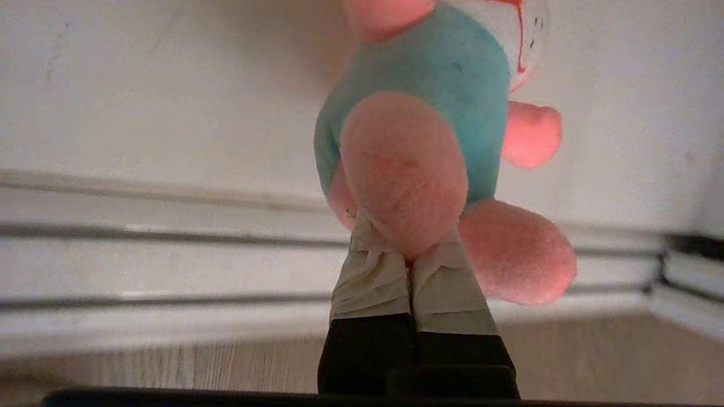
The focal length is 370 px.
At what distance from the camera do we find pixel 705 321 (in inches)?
16.21

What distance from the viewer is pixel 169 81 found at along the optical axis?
0.733 feet

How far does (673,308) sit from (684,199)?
140mm

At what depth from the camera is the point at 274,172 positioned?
26.1cm

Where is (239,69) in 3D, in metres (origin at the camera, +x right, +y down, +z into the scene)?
(-0.080, -0.090, 0.239)

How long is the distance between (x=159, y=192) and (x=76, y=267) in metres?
0.066

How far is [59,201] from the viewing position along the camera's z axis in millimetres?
215

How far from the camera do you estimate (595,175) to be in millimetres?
397

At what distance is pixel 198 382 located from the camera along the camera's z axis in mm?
328

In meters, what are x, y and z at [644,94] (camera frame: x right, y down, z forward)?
(0.311, -0.126, 0.403)

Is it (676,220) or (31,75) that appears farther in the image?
(676,220)

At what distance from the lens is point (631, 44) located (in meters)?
0.380

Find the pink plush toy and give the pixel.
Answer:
[429, 85]

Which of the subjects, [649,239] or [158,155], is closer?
[158,155]

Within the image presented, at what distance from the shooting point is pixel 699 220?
0.470m

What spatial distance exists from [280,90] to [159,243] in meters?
0.130

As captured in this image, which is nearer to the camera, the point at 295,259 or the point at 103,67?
the point at 103,67

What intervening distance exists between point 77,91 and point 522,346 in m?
0.549
